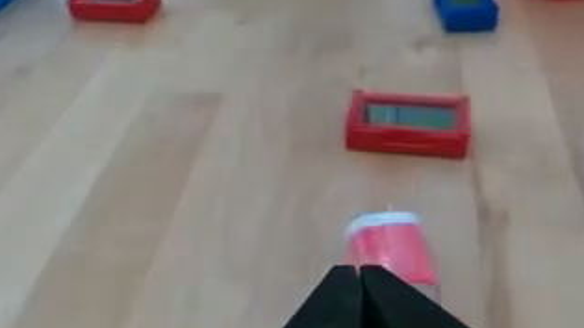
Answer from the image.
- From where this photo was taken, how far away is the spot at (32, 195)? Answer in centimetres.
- approximately 30 centimeters
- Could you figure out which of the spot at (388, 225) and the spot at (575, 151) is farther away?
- the spot at (575, 151)
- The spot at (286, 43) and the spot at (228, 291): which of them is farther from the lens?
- the spot at (286, 43)
